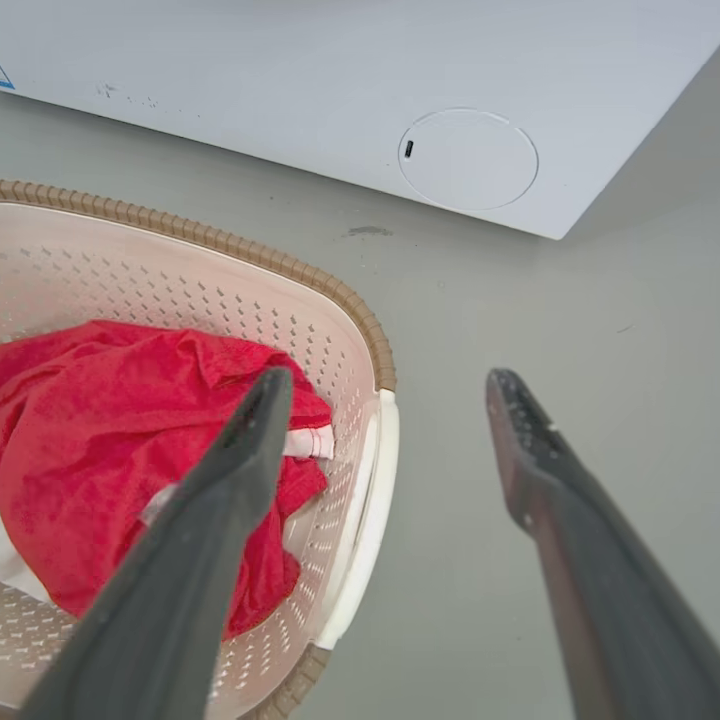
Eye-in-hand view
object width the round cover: 118mm.
